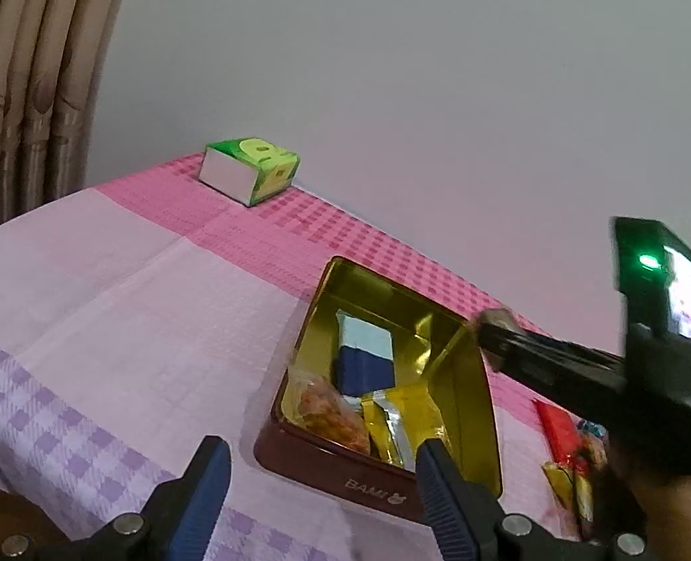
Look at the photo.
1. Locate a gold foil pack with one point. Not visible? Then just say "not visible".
(408,416)
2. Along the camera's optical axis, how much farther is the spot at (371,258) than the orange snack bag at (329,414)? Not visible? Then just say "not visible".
Looks like 12.9 in.
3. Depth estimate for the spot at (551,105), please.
Around 21.1 in.
